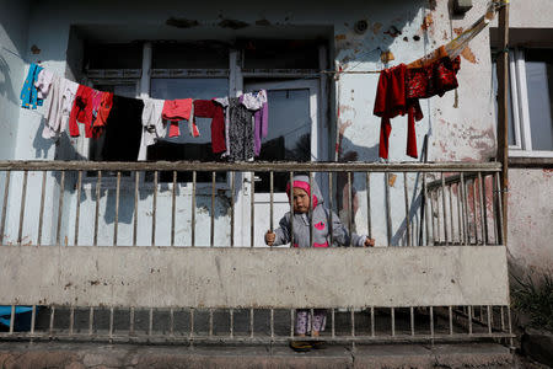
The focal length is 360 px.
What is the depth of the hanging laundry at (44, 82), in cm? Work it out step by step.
Edge pixels: (48, 69), (38, 98)
Actual size ≈ 37.8 cm
Size in pixels = sqrt((48 - 38)^2 + (98 - 69)^2) = 31 px
Distance = focal length * actual size / size in pixels = 360 * 37.8 / 31 = 439.0 cm
